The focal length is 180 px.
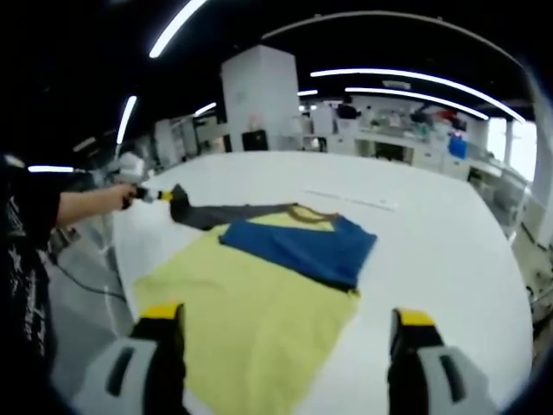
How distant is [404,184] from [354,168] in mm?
264

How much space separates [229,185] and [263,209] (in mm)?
312

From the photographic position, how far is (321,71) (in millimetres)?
3468

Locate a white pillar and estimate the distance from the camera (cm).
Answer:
(259,95), 239.6 cm

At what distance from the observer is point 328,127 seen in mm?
2199

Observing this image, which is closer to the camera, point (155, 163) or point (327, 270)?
point (327, 270)

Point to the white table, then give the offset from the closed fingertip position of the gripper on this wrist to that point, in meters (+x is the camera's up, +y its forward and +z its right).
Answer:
(432,233), offset (0.035, 0.196, 0.337)

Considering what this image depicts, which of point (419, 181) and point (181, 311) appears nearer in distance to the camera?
point (181, 311)

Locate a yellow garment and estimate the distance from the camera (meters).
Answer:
[251, 303], 0.246 meters

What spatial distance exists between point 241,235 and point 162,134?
5.985 m

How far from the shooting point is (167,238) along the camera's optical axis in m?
0.425

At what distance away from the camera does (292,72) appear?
258.3 centimetres

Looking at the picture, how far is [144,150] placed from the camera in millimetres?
3914

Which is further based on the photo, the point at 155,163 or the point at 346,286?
the point at 155,163

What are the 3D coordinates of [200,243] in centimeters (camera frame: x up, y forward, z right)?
(-4.2, 38.7, -19.2)

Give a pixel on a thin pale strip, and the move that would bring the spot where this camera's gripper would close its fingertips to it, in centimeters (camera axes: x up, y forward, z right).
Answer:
[346, 201], offset (12.4, 36.9, 16.5)

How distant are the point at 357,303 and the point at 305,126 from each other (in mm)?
2755

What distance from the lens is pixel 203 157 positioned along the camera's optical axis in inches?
66.34

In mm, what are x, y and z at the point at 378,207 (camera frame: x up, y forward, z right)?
(49, 449, 258)

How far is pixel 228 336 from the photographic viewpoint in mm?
199

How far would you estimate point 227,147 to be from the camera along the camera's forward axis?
3.318m
